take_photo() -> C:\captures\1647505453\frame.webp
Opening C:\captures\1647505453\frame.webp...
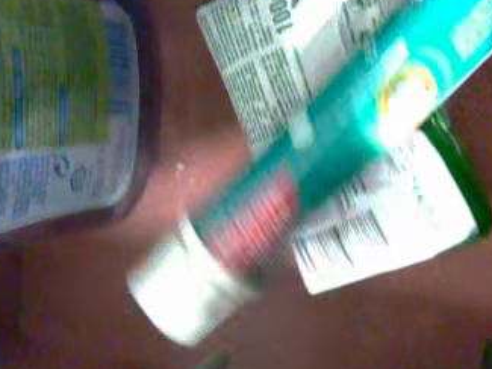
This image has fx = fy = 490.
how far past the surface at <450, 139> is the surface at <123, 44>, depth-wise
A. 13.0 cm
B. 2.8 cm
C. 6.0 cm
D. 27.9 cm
B
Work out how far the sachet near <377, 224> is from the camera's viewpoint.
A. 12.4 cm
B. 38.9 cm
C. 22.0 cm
A
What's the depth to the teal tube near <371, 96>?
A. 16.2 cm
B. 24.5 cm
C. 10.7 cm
C
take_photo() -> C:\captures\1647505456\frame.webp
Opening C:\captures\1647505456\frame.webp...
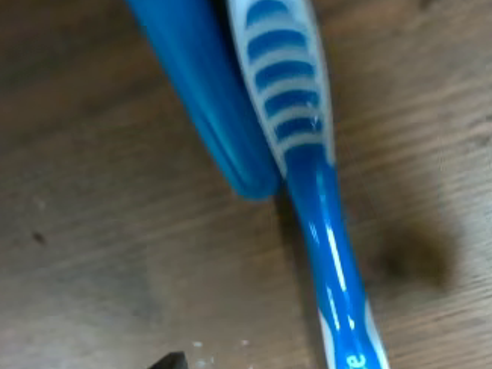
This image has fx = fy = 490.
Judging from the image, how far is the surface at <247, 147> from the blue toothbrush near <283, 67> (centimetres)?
1.6 cm.
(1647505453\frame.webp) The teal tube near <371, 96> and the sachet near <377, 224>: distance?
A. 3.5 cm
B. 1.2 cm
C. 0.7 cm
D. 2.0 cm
A
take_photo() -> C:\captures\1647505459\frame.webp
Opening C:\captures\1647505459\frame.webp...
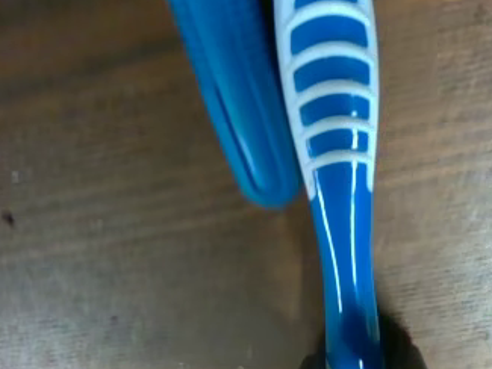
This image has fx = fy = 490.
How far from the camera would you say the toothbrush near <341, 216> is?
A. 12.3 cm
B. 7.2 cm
B
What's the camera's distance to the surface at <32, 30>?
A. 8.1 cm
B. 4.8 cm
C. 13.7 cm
A
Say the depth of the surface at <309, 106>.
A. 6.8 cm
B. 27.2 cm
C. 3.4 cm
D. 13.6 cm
A
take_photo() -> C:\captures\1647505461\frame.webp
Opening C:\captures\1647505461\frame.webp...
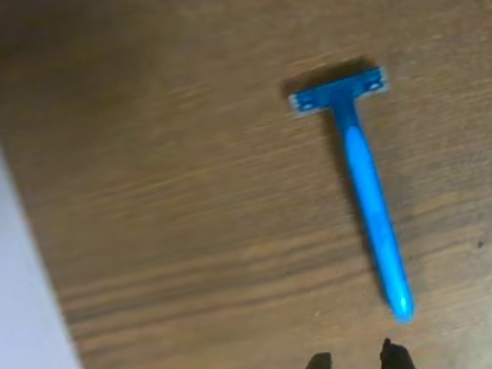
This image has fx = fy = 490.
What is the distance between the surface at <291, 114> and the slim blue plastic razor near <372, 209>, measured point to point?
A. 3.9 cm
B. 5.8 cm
B
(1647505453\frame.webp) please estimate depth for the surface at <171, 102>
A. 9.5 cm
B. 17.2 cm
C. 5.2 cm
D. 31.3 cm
B
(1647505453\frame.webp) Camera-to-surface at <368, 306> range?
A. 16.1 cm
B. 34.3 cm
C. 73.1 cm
A
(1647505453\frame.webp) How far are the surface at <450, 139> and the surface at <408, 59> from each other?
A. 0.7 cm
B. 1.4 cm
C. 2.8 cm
C
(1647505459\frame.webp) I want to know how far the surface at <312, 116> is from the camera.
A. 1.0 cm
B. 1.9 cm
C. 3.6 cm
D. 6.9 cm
D
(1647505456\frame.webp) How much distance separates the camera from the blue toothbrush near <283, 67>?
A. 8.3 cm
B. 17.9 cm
A
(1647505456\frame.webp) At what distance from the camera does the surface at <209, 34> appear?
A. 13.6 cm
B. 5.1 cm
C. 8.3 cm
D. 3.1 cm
C
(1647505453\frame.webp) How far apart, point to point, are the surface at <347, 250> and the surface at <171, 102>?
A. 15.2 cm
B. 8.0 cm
B
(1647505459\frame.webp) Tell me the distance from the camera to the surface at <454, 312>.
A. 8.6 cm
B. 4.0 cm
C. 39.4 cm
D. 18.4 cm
A
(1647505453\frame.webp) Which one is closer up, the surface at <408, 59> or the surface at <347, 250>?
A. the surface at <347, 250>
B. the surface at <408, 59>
B
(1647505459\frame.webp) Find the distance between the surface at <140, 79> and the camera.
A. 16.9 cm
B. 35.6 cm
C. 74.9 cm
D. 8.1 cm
D
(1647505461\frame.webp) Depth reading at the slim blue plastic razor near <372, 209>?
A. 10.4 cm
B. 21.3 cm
B
